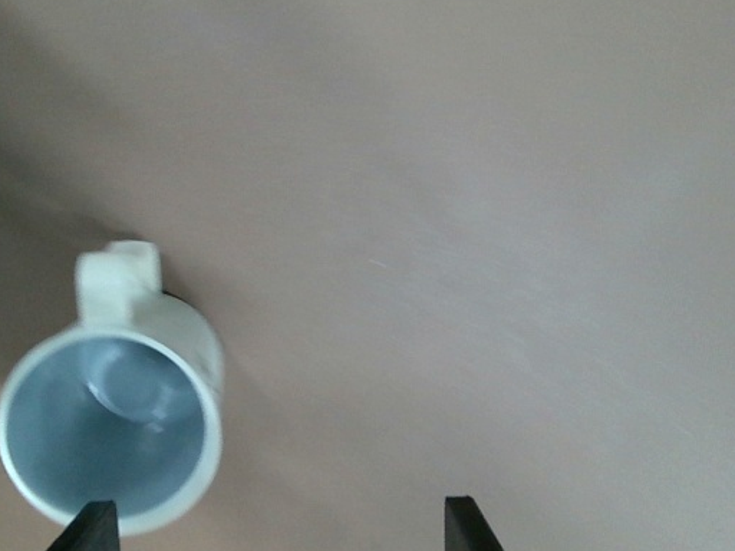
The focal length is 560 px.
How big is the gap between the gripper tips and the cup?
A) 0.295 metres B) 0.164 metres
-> B
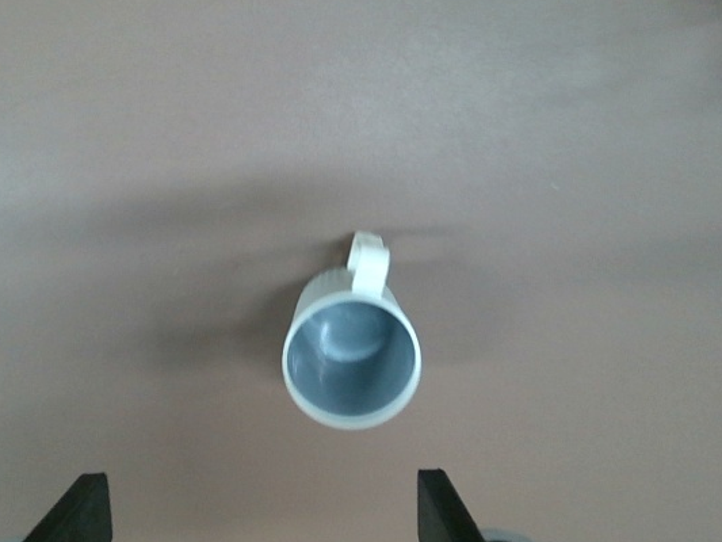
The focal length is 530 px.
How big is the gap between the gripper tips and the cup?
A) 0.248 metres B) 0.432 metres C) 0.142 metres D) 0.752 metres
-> A
